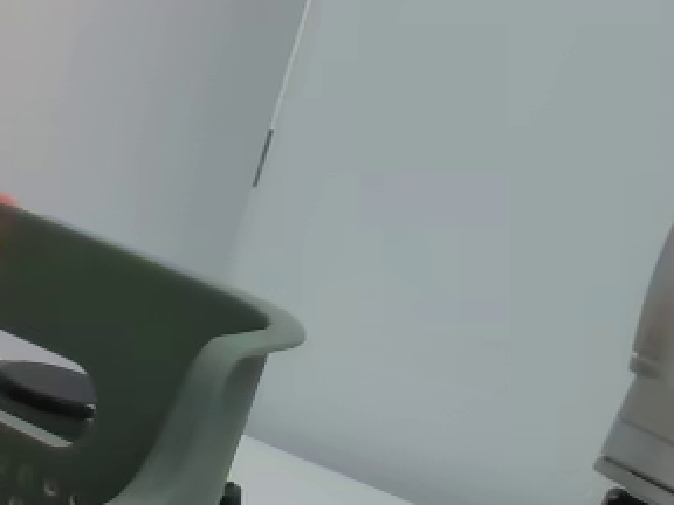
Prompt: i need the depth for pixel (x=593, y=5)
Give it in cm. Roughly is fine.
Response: approx. 94 cm

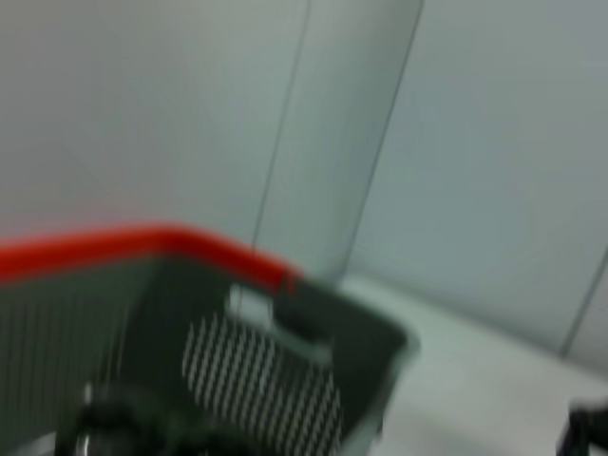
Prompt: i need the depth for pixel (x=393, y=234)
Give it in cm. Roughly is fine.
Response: approx. 103 cm

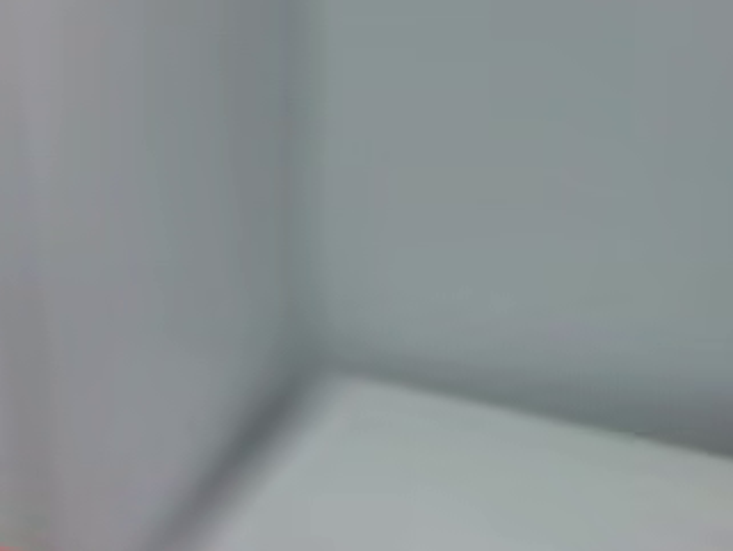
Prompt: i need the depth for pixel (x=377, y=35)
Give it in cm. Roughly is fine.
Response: approx. 90 cm

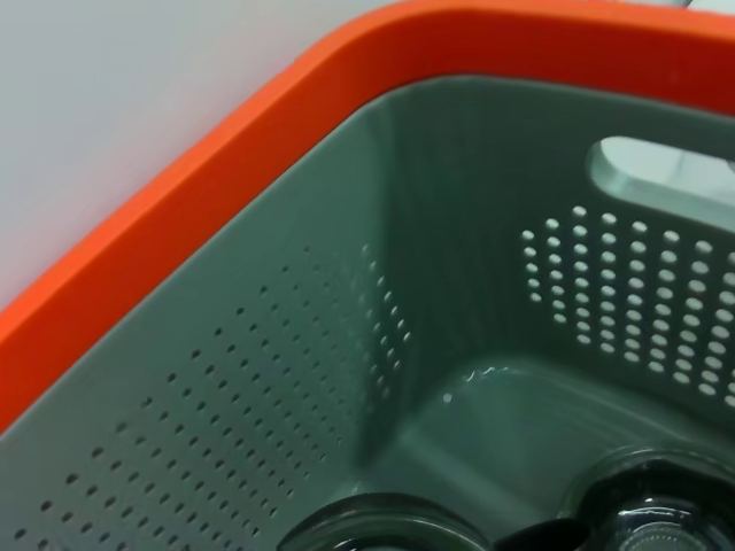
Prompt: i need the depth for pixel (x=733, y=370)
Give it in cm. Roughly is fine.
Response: approx. 25 cm

